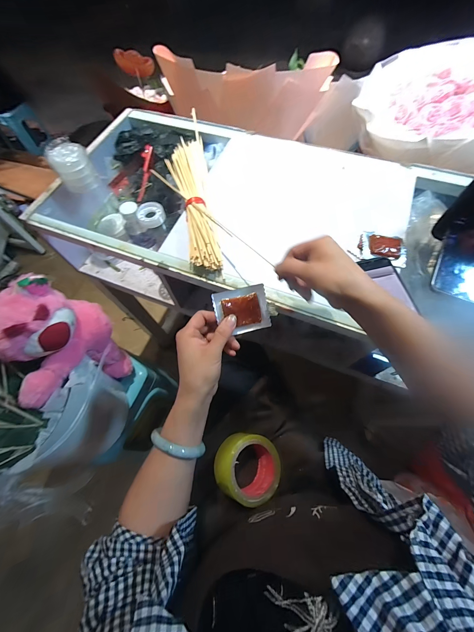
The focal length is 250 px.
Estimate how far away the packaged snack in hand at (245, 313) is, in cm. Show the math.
Edge pixels: (215, 315), (267, 304)
Physical size ≈ 7.2 cm
Apparent size = √((267 − 215)² + (315 − 304)²) = 53 px
Depth = focal length × physical size ÷ apparent size = 250 × 7.2 ÷ 53 = 34.0 cm
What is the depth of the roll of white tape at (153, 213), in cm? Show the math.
Edge pixels: (136, 215), (166, 215)
Physical size ≈ 5.5 cm
Apparent size = 166 − 136 = 30 px
Depth = focal length × physical size ÷ apparent size = 250 × 5.5 ÷ 30 = 45.8 cm
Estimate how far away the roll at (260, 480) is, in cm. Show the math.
Edge pixels: (247, 433), (247, 507)
Physical size ≈ 12.7 cm
Apparent size = 507 − 433 = 74 px
Depth = focal length × physical size ÷ apparent size = 250 × 12.7 ÷ 74 = 42.9 cm
